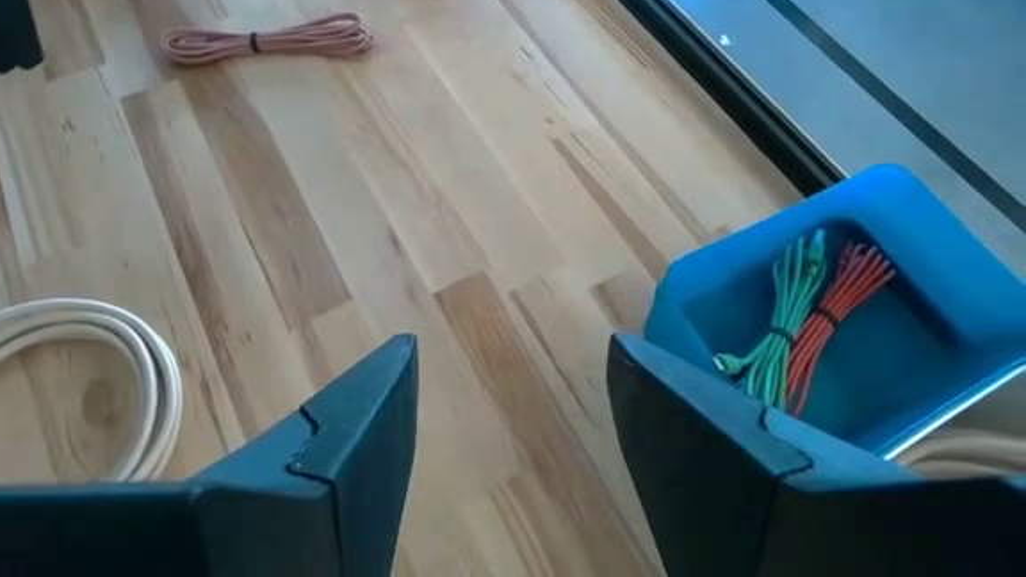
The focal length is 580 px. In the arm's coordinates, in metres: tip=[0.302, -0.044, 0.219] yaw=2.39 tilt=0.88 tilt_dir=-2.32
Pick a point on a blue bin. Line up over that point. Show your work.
Blue bin: at (925, 348)
Spot straight below the gripper: (486, 507)
Offset right in the image ~ 0.278 m
Offset up in the image ~ 0.093 m
Image right, in the arm's axes = (cos(yaw), sin(yaw)) = (cos(2.39), sin(2.39)) = (-0.731, 0.683)
Image up, in the arm's axes = (-sin(yaw), cos(yaw)) = (-0.683, -0.731)
Move = offset right * image right + offset up * image up = 0.278 * (-0.731, 0.683) + 0.093 * (-0.683, -0.731) = (-0.267, 0.122) m
Goal = tip + move = (0.302, -0.044) + (-0.267, 0.122) = (0.035, 0.078) m
Length of the move = sqrt((-0.267)**2 + 0.122**2) = 0.294 m
Lined up before moving (within 0.02 m)? 0.294 >= 0.02, so no
